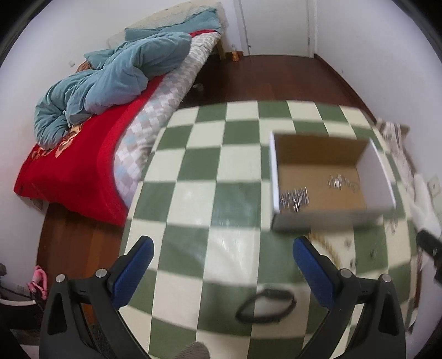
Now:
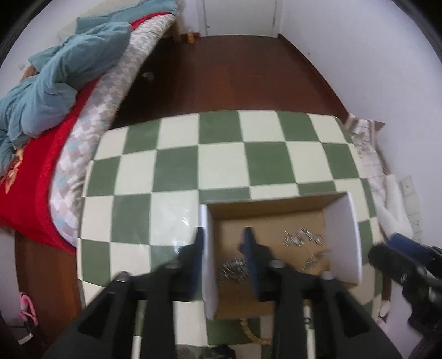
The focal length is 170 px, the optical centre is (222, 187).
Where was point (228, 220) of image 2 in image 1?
[285, 163]
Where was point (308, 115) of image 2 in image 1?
[339, 106]
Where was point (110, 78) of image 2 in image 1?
[174, 77]
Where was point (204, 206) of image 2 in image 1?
[271, 132]
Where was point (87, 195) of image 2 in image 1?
[157, 149]
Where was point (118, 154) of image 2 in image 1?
[190, 122]
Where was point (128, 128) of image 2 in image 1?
[198, 108]
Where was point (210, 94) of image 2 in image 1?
hidden
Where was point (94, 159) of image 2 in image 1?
[166, 126]
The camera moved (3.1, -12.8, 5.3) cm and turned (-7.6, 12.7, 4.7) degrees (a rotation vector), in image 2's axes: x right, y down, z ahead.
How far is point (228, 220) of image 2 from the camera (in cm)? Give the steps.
In image 1: (285, 163)
Lens distortion: small
Without the rotation = (285, 163) rotated by (7.6, -12.7, -4.7) degrees = (243, 138)
Parallax in y = 138 - 220 = -82 px
Pixels from centre = 138 - 187 = -49 px
Depth = (focal length · move down - pixels from centre · move ahead) / parallax = (170 · (-12.8) - (-49) · 5.3) / (-82) = (-2176 - (-259.7)) / (-82) = -1916.3 / (-82) = 23.4 cm
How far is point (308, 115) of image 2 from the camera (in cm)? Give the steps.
In image 1: (339, 106)
Lens distortion: too large to triangulate
Depth by eye ≈ 30.3 cm
